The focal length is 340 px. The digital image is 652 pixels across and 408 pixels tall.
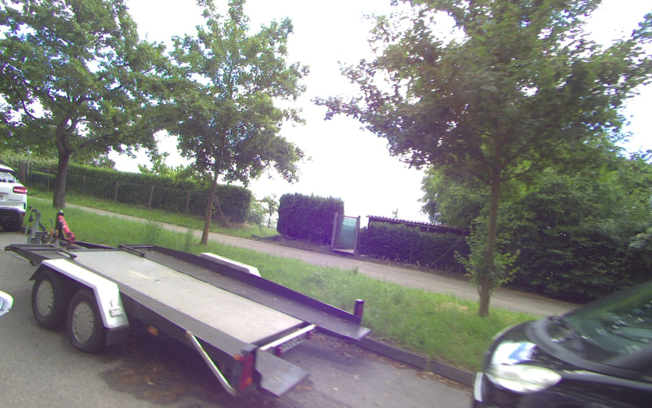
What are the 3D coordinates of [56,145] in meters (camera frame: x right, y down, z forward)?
(-10.28, -2.46, 12.71)

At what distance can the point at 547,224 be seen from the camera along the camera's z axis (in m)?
11.7

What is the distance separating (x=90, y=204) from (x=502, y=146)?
82.0 ft

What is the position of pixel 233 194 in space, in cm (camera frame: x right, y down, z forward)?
(-548, -104, 1956)

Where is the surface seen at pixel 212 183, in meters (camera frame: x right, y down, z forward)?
(-3.51, -0.88, 10.24)

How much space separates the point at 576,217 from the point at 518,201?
715cm

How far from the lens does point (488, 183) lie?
5.98 m

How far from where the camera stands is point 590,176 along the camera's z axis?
533 cm

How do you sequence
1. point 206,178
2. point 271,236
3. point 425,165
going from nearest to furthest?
1. point 425,165
2. point 206,178
3. point 271,236

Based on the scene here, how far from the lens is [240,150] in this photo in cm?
863

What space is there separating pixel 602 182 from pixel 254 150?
7.34m

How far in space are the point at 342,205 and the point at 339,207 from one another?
0.68ft

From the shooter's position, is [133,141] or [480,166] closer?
[480,166]

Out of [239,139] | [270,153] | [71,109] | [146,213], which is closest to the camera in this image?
[270,153]

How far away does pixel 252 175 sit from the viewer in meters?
11.3

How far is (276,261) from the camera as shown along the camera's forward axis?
27.9ft

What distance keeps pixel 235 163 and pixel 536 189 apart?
6.71 meters

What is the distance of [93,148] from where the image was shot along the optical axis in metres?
13.9

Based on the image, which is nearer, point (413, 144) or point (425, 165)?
point (425, 165)

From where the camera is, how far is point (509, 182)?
20.5 ft

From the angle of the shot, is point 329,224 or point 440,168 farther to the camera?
point 329,224

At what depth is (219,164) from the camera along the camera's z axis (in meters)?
8.96

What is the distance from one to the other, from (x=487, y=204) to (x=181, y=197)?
56.8ft
